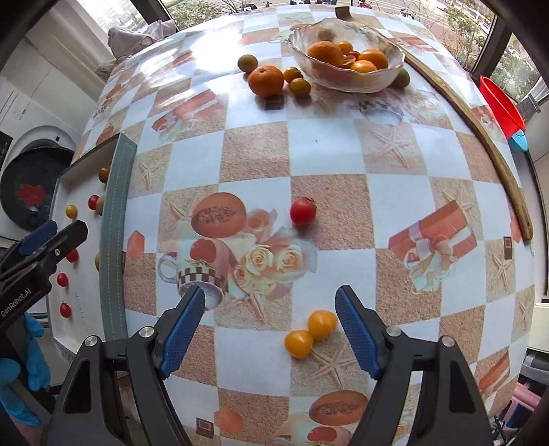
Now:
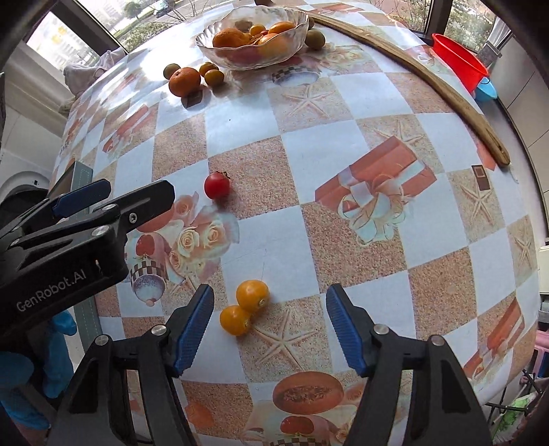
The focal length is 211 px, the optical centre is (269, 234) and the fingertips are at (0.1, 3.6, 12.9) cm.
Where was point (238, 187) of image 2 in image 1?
[320, 217]
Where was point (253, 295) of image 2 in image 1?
[326, 326]
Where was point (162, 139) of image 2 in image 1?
[234, 137]
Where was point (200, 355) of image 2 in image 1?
[248, 368]
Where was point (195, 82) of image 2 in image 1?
[280, 85]
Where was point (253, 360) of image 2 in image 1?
[302, 377]
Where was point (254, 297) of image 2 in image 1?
[327, 327]
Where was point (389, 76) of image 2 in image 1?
[458, 136]
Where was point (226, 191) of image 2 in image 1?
[310, 219]
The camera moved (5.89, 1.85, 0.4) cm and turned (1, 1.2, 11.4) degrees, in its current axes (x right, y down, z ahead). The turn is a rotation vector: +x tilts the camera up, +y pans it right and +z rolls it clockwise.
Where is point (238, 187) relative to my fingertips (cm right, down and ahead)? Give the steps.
Match in image 1: (320, 217)
Lens distortion: small
Corrected for the turn = (320, 217) rotated by (-1, -1.2, -11.4) degrees = (311, 212)
Parallax in x = 311 - 238 = 73 px
Pixels from centre = 311 - 269 = 42 px
Depth = (focal length × move right - pixels from centre × move ahead) / parallax = (211 × 5.89 - 42 × 0.4) / 73 = (1242.79 - 16.8) / 73 = 1225.99 / 73 = 16.8 cm
Right of the camera = (x - centre x) × depth / focal length = (238 - 269) × 16.8 / 211 = -2.5 cm
Down from the camera = (y - centre y) × depth / focal length = (187 - 234) × 16.8 / 211 = -3.7 cm
Offset = (right, down, depth) - fingertips = (-2.5, -3.7, 16.8) - (0.1, 3.6, 12.9) = (-2.6, -7.3, 3.9) cm
Between the fingers? no
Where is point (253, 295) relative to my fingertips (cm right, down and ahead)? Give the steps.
Match in image 1: (326, 326)
Lens distortion: too large to triangulate
Estimated depth ≈ 12.8 cm
Right of the camera ≈ -1.0 cm
Down from the camera ≈ 3.9 cm
Offset = (right, down, depth) - fingertips = (-1.0, 3.9, 12.8) - (0.1, 3.6, 12.9) = (-1.1, 0.3, -0.1) cm
Between the fingers? yes
